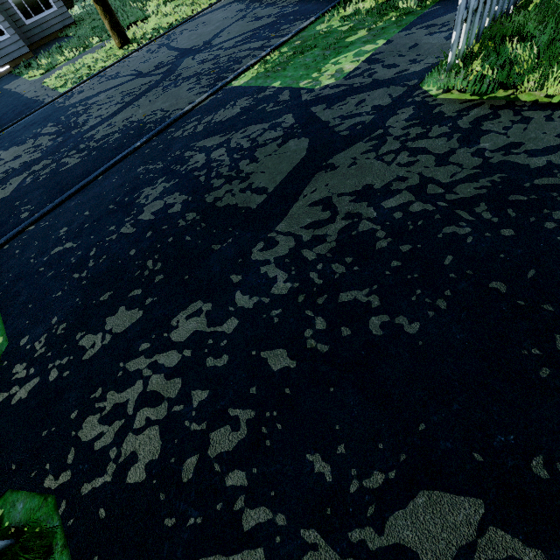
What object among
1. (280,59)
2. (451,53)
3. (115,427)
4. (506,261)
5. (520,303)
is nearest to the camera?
(520,303)

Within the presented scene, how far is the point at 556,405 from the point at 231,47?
939 cm

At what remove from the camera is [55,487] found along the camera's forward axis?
6.57 feet

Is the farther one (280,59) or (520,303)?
(280,59)

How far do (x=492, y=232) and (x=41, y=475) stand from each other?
3873 millimetres

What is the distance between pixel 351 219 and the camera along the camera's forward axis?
2.68 m

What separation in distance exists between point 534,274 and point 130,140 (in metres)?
6.66

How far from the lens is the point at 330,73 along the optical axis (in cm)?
473

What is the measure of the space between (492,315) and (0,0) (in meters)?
25.9

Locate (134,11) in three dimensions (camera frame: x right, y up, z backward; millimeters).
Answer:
(-6699, 12332, -12875)

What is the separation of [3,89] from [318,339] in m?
17.7

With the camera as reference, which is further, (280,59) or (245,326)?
(280,59)

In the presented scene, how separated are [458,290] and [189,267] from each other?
7.95 feet

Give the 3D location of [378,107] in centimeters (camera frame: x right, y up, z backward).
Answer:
(131, 229, -372)

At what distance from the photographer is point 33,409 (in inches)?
96.6

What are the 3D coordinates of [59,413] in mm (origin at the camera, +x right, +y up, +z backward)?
(-1854, -1124, -2359)

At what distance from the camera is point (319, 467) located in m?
1.61

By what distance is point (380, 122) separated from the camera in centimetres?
352

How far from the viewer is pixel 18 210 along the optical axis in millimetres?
5152

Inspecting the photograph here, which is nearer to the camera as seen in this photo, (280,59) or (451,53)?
(451,53)

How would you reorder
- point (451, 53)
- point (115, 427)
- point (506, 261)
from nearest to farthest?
point (506, 261) < point (115, 427) < point (451, 53)

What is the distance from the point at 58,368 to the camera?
2635mm

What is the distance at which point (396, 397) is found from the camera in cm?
170
